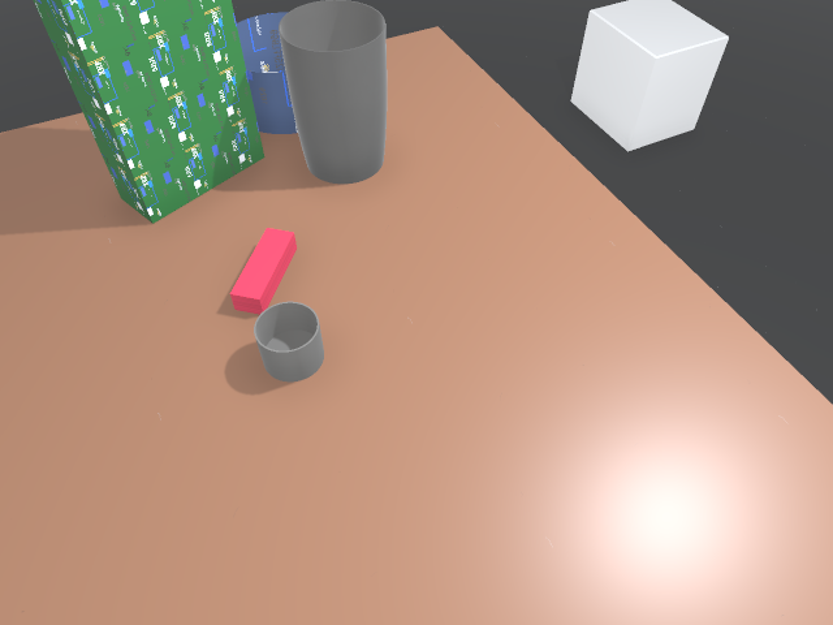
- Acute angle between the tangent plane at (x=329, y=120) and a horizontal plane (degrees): 88
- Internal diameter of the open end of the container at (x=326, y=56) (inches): 4
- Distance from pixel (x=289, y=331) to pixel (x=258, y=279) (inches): 2
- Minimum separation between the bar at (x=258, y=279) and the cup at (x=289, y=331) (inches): 1
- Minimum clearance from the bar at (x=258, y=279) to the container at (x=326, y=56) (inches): 4
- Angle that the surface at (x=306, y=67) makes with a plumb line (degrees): 0
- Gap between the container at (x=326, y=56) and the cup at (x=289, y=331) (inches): 8
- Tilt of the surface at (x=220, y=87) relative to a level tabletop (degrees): 90
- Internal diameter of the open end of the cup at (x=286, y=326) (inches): 2
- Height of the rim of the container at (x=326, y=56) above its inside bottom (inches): 6
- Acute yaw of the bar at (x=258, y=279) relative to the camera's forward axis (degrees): 13
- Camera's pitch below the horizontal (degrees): 50
